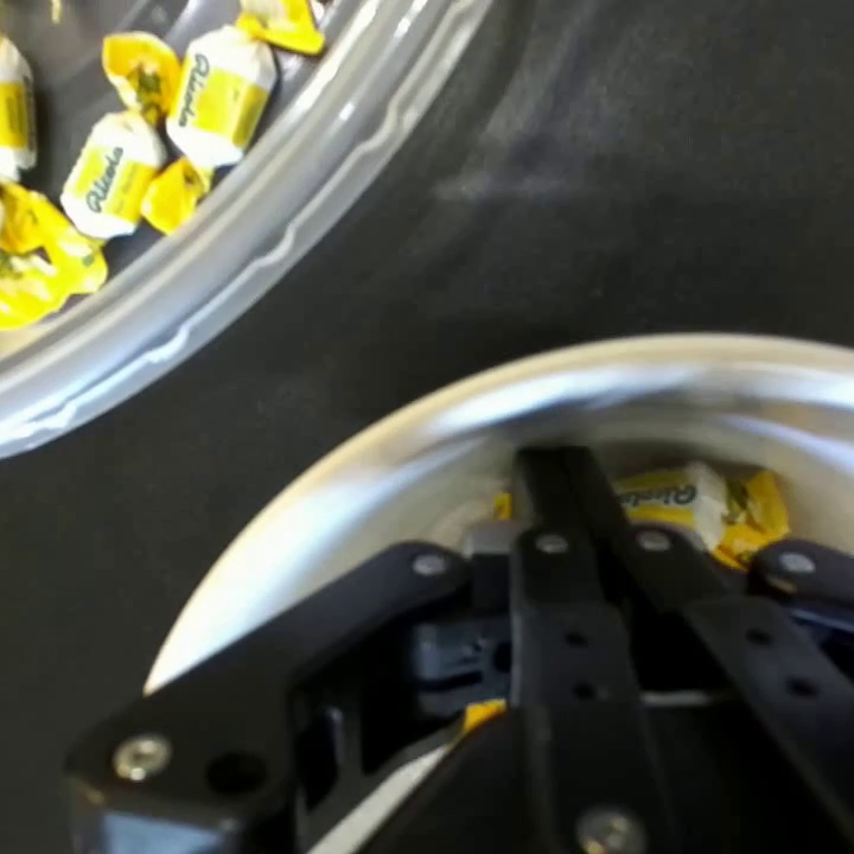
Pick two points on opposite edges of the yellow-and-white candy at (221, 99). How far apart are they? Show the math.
Real span ≈ 1.6 cm
Edges: (179, 82), (260, 115)
Apparent span = √((260 - 179)² + (115 - 82)²) = 87 px
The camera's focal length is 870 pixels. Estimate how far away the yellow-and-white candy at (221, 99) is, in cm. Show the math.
Distance = focal length · real span / apparent span = 870 · 1.6 / 87 = 16.0 cm
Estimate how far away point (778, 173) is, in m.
0.177
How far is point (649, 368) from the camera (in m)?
0.136
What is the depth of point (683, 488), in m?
0.166
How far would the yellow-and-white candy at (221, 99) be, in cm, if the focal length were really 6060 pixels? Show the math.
Distance = focal length · real span / apparent span = 6060 · 1.6 / 87 = 111.4 cm
